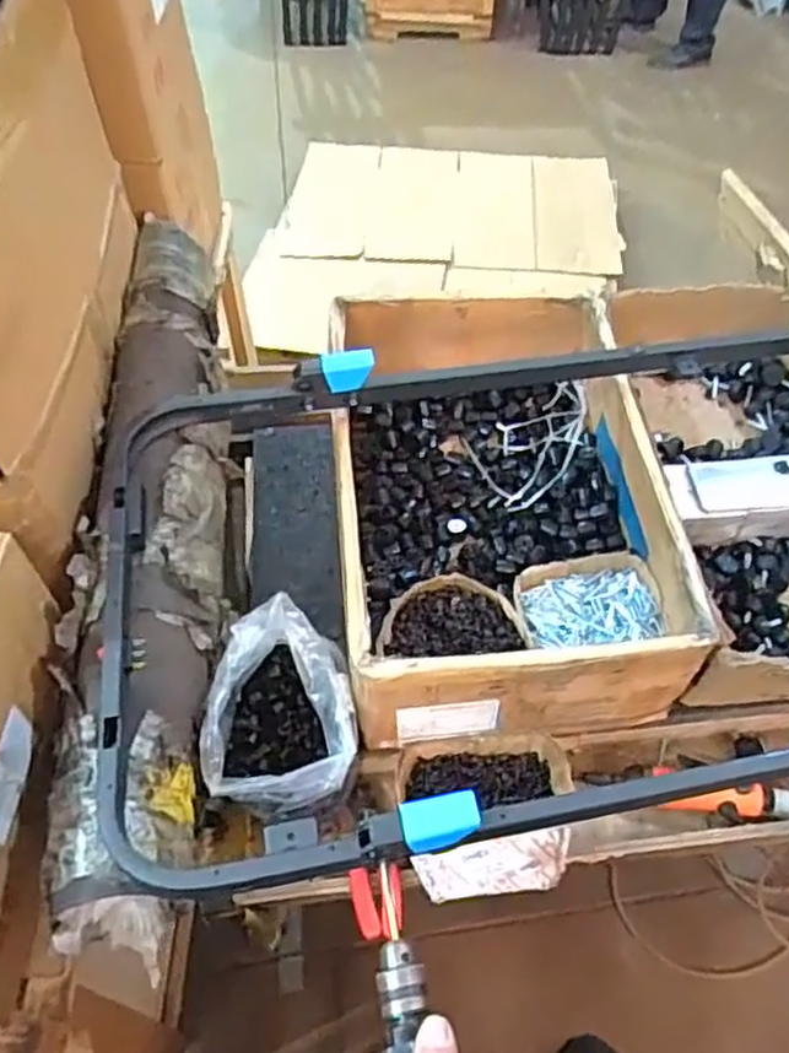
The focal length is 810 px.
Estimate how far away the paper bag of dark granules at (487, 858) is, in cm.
78.8
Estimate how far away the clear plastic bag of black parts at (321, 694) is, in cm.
79.0
